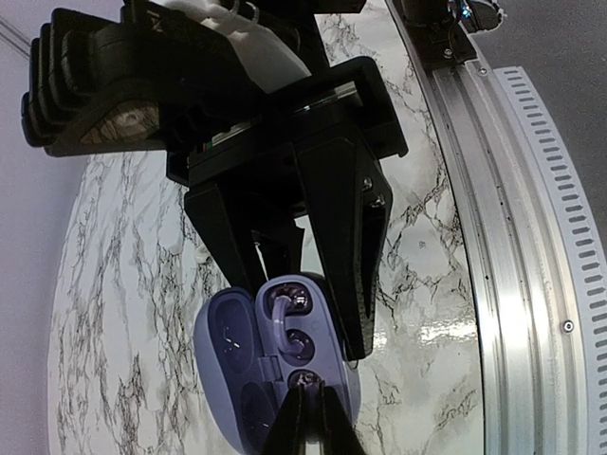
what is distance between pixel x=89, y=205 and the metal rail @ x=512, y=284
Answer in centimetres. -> 68.5cm.
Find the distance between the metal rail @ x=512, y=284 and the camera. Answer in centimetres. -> 22.1cm.
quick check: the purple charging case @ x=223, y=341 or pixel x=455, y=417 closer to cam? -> The purple charging case @ x=223, y=341.
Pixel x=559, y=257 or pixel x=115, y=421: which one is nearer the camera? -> Pixel x=559, y=257.
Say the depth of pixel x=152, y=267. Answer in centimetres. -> 38.8cm.
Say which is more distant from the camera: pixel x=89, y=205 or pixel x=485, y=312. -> Pixel x=89, y=205.
